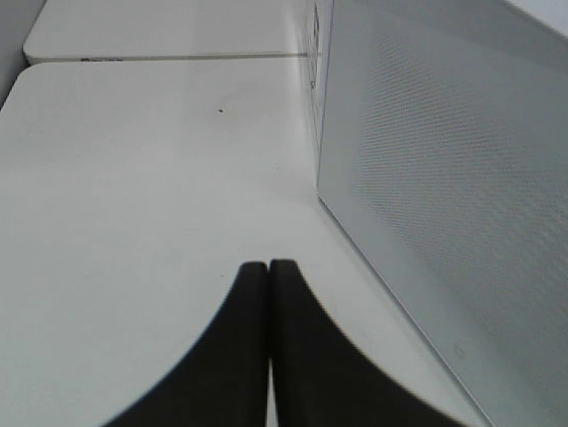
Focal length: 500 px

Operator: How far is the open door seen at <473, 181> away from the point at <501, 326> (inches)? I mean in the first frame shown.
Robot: 3.5 in.
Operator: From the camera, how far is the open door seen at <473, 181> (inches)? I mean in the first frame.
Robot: 10.6 in.
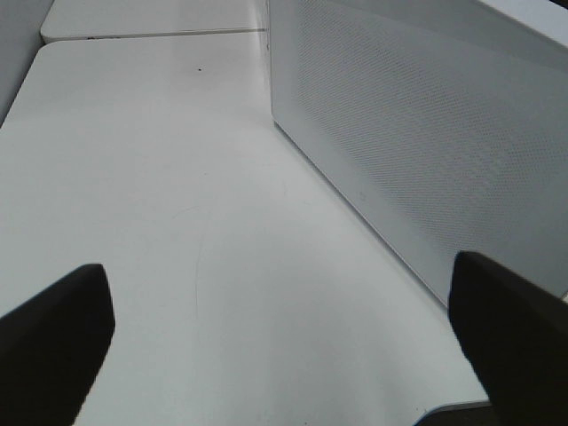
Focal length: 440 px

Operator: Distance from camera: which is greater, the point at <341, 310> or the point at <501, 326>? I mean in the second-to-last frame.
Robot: The point at <341, 310>.
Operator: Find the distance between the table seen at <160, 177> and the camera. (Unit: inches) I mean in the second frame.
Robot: 19.1 in.
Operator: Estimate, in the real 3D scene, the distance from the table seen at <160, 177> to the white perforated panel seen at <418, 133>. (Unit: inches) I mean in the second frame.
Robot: 11.3 in.
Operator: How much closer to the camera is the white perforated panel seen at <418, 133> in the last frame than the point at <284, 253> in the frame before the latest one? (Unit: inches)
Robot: 4.6 in.
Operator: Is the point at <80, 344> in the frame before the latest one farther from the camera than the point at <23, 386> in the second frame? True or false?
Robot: True.
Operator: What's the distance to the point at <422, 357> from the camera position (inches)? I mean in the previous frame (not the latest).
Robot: 14.8 in.
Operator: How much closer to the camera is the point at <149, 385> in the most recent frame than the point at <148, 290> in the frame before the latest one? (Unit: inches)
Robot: 2.7 in.
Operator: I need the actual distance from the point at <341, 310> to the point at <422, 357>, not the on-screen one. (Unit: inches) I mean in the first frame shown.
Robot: 2.6 in.
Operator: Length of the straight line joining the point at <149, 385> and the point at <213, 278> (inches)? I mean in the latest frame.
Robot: 3.9 in.
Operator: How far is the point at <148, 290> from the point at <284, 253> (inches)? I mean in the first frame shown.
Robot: 4.6 in.
